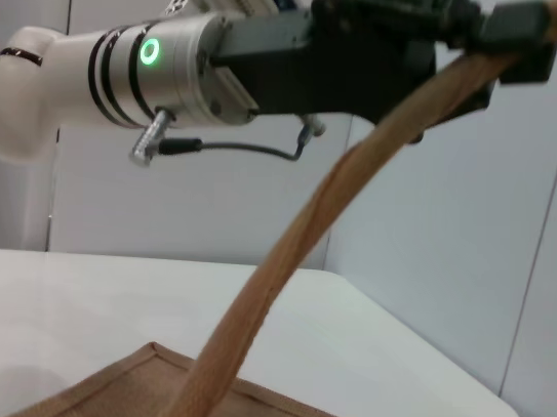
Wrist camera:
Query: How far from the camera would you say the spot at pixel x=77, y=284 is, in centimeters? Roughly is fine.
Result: Approximately 63 cm.
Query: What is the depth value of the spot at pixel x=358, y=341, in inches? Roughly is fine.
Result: Approximately 23 in.
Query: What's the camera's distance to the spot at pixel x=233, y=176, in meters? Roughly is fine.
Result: Approximately 0.77 m.
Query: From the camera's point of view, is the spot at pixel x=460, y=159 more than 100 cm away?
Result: No.
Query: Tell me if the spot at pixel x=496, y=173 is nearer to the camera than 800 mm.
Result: Yes.
